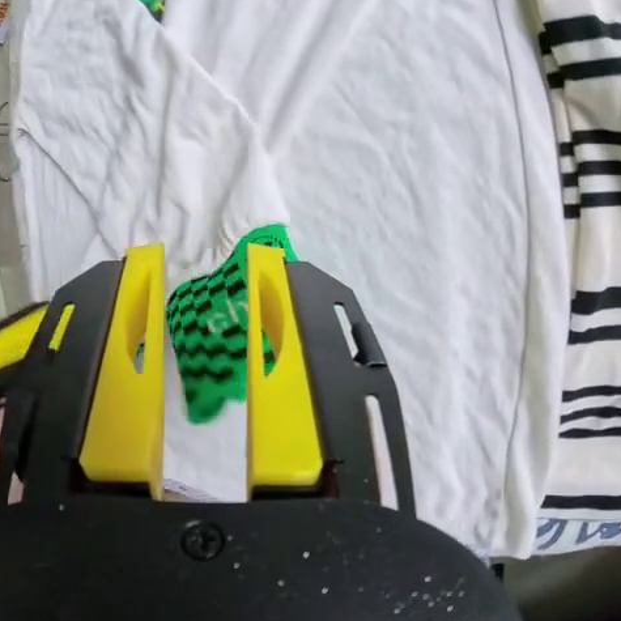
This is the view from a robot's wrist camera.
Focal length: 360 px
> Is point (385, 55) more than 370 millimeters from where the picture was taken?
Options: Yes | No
No
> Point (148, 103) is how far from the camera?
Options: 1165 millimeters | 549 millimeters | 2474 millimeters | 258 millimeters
258 millimeters
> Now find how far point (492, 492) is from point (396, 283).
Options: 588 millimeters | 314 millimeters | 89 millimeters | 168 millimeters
168 millimeters
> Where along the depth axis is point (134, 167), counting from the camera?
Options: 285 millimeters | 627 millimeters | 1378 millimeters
285 millimeters
